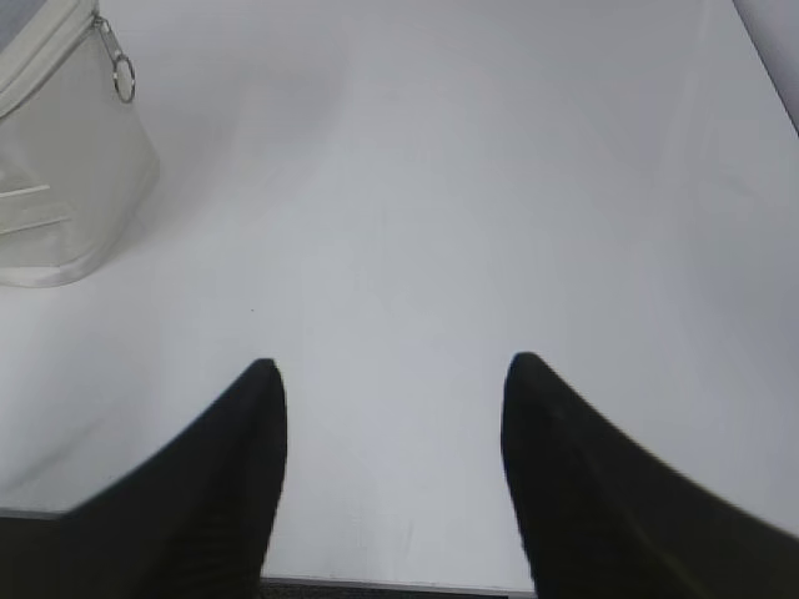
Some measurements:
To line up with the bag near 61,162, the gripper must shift left.
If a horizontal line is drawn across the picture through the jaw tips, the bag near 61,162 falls above it.
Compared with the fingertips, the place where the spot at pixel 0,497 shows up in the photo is lower.
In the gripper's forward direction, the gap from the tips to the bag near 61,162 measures 259mm.
